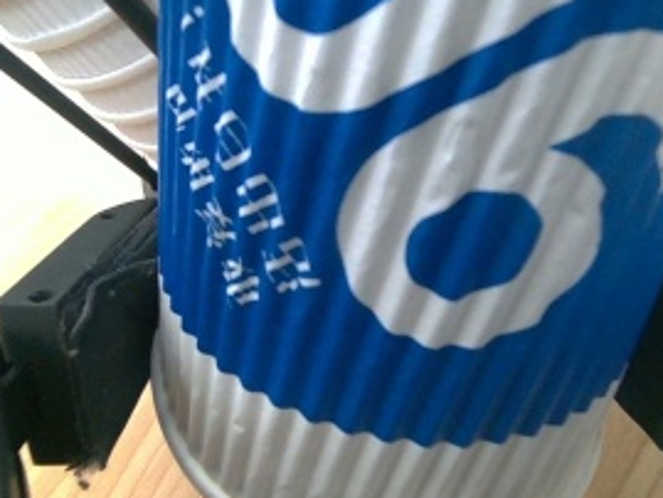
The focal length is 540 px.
Of the point at column 163, row 245 and the point at column 619, row 467, the camera is farther from the point at column 619, row 467.
The point at column 619, row 467 lies at a distance from the point at column 304, row 195 of about 4.1 inches.
The direct distance between the point at column 163, row 245 and the point at column 163, row 486 works out to 4.7 inches.
The camera sees the point at column 614, row 250 at a depth of 2.1 inches.
Of the point at column 163, row 486 and the point at column 304, row 195, the more distant from the viewpoint is the point at column 163, row 486.
From the lens, the point at column 6, row 363 is about 2.8 inches away.
The depth of the point at column 72, row 302 is 2.8 inches.
